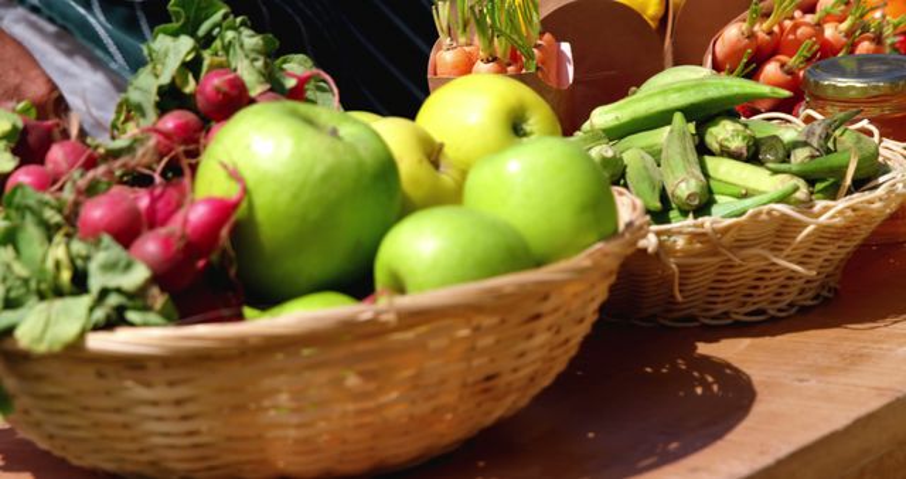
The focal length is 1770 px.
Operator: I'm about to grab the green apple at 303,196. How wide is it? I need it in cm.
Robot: 8.5 centimeters
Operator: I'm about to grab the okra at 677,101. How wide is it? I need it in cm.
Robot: 2.3 centimeters
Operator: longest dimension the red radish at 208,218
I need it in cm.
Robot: 3.5 centimeters
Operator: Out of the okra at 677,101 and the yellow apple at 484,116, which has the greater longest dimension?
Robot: The okra
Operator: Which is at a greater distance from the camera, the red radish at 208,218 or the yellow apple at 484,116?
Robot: The yellow apple
